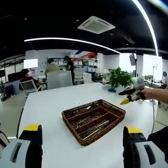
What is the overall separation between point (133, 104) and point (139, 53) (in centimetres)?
517.4

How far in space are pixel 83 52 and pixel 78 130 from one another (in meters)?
5.969

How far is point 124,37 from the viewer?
2.851 meters

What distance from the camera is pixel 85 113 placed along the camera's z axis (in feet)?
1.400

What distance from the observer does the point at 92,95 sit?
83.3 centimetres

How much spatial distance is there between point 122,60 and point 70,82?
17.354 ft

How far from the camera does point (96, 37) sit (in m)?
3.502

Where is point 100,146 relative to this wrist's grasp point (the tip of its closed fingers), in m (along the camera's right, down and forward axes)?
(0.075, 0.209, 0.114)

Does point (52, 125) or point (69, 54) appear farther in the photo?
point (69, 54)

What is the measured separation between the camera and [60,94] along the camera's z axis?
2.851ft

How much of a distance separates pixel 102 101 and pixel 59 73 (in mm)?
947

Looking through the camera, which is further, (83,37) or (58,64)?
(58,64)

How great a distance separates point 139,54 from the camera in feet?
12.448

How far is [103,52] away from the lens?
6053mm

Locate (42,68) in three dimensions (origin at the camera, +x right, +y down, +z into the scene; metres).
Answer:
(-2.859, -1.123, 4.549)

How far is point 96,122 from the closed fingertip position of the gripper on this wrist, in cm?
30.3

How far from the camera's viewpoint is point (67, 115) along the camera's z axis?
0.444m

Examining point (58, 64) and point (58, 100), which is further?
point (58, 64)

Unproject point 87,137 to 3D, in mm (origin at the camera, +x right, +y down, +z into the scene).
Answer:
(18, 252, 289)

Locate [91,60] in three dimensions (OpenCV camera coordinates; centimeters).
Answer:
(59.7, -189.6, 571.1)

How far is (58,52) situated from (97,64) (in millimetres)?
3206

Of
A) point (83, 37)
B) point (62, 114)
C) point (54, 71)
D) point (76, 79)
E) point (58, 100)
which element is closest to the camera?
point (62, 114)

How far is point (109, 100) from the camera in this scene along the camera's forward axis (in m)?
0.703

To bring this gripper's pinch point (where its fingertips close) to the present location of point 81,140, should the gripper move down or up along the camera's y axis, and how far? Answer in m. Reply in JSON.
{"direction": "down", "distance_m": 0.164}

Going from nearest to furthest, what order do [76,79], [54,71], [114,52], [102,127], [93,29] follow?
[102,127]
[54,71]
[93,29]
[76,79]
[114,52]

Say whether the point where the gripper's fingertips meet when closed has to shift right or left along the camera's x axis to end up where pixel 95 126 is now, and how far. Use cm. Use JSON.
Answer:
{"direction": "right", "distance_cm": 6.8}

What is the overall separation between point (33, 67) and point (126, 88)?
9.892 ft
